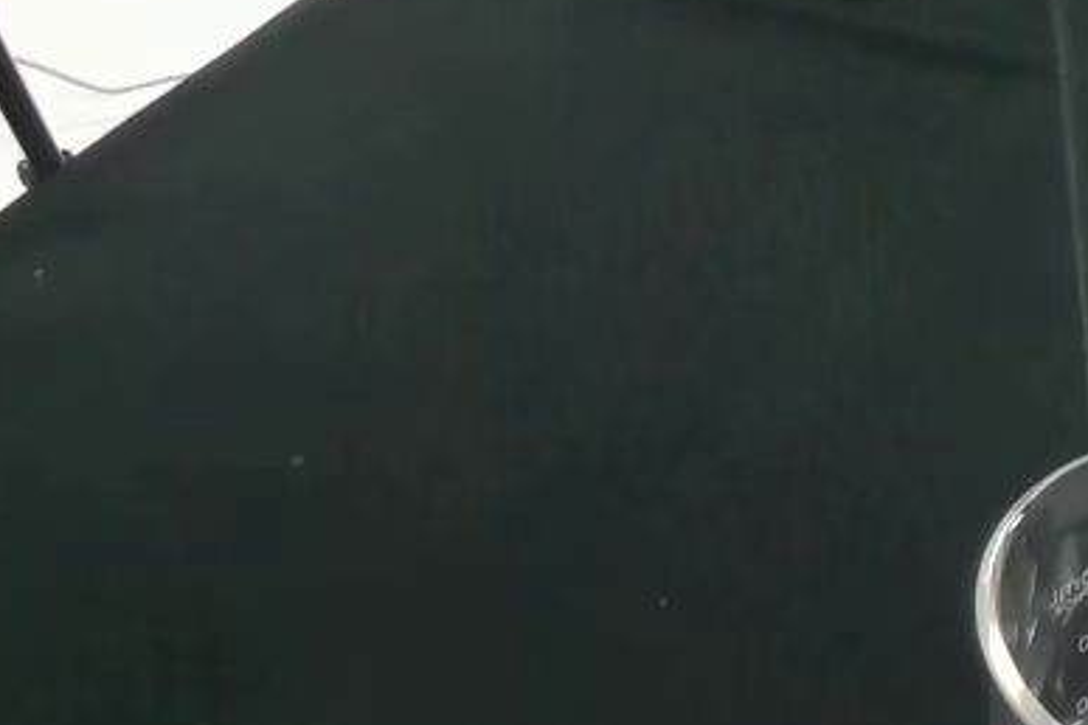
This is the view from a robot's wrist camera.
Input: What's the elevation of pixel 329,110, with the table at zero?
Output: 0.000 m
